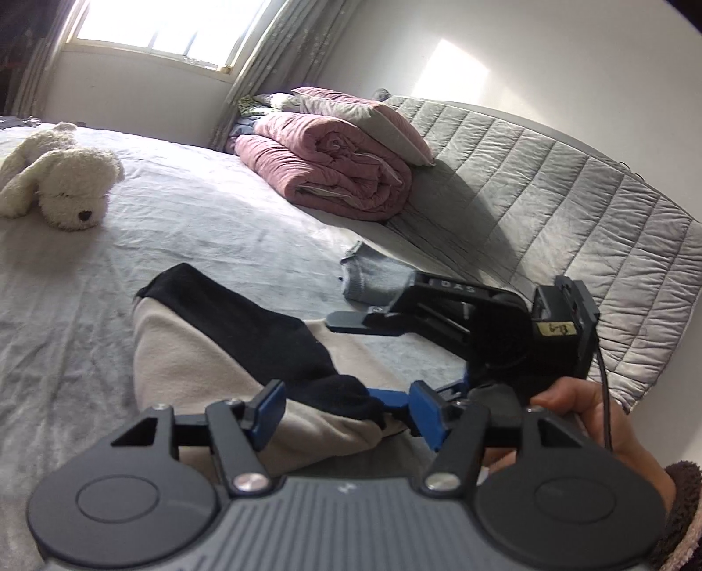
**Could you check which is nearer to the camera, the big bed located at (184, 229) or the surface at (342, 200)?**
the big bed located at (184, 229)

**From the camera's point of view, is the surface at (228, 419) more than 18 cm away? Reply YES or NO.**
NO

